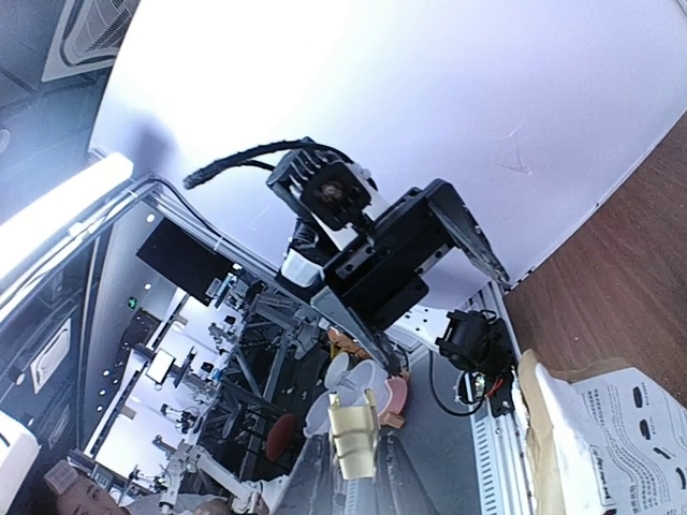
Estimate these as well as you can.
### Need depth of pixel <609, 137> from the camera. Report lengths in centimetres.
55

### What is the distance between pixel <262, 386> and pixel <91, 260>, measured point to point? Report lengths in centimetres.
227

### Give me the range from the camera to pixel <287, 417>. Report lengths in centimetres.
214

### Say how far pixel <609, 137> is from pixel <287, 417>. Report lengths in centimetres.
221

### Depth difference? pixel <262, 386> vs. pixel <91, 260>. Report lengths in centimetres.
103

### Quick one: depth of pixel <537, 180>? Report lengths in centimetres.
62

### Which is at less depth: pixel <47, 383> or pixel <590, 116>?
pixel <590, 116>

